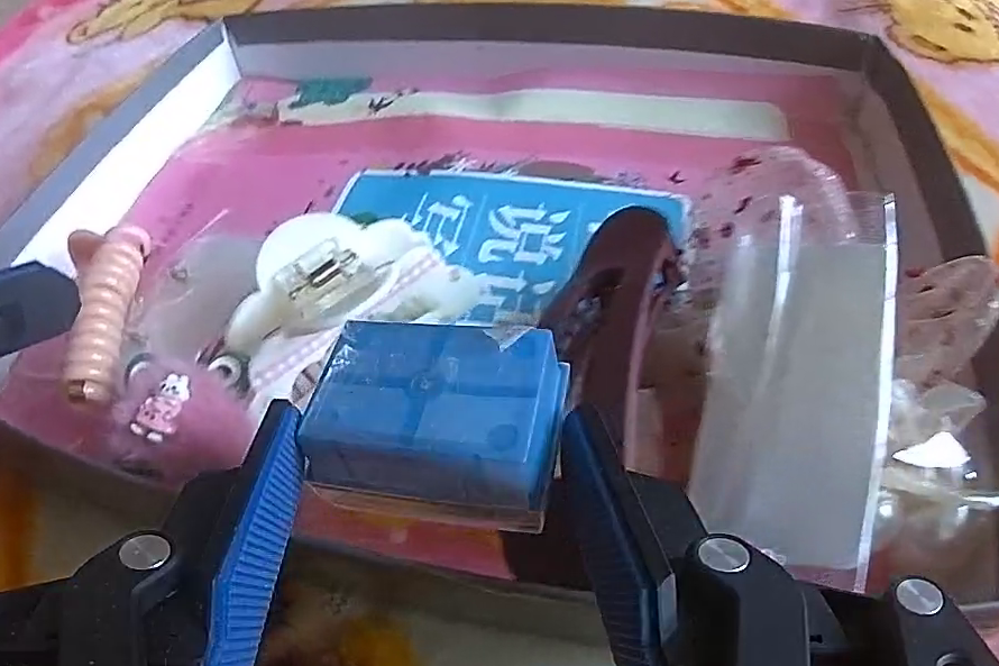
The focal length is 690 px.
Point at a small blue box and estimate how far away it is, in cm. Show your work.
Location: (440, 422)
Edge pixels: (310, 401), (557, 433)
Apparent span = sqrt((557 - 310)^2 + (433 - 401)^2) = 249 px
Physical span ≈ 4.3 cm
Distance = focal length * physical span / apparent span = 690 * 4.3 / 249 = 11.9 cm
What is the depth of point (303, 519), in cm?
15.9
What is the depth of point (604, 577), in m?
0.08
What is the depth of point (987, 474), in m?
0.10
